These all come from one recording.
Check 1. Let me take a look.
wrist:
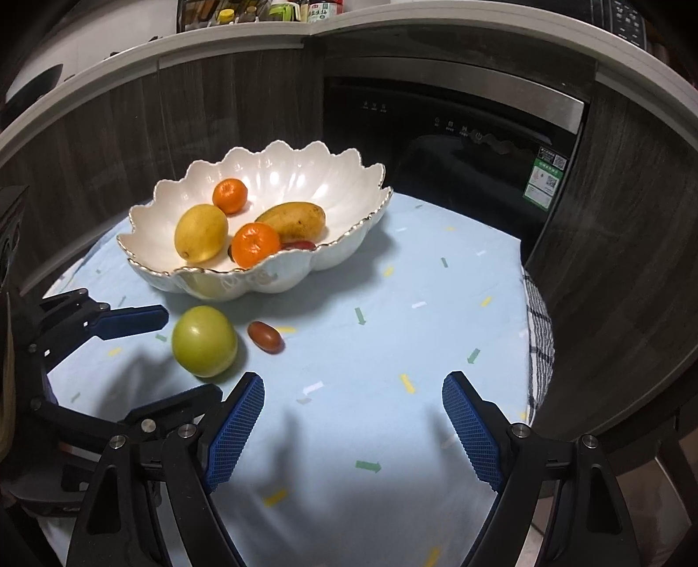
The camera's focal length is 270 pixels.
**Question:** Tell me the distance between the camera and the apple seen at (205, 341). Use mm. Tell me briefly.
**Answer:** Close to 146 millimeters.

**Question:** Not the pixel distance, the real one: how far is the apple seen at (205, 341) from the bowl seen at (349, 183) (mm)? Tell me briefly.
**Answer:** It's about 239 millimeters.

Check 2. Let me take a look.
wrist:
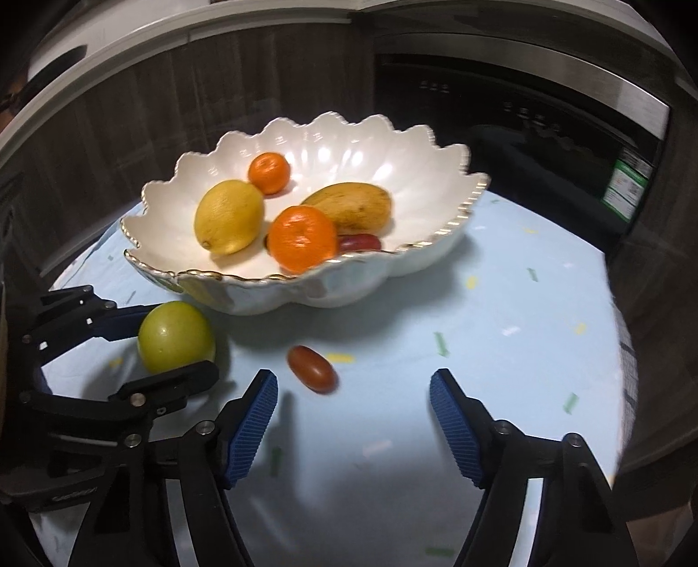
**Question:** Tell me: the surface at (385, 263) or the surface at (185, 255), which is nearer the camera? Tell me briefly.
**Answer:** The surface at (385, 263).

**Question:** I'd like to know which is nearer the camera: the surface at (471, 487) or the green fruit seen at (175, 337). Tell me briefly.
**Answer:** Looks like the surface at (471, 487).

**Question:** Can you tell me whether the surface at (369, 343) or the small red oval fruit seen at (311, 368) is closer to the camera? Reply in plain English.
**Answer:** The small red oval fruit seen at (311, 368), by the look of it.

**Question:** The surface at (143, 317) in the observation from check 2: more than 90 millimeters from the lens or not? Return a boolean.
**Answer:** true

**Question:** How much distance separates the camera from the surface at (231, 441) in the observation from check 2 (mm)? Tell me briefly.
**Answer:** Somewhere near 67 millimeters.

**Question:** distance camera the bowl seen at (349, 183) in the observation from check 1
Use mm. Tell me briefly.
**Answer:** I'd say 307 millimeters.

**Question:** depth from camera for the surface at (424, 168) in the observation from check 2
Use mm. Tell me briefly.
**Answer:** It's roughly 230 millimeters from the lens.

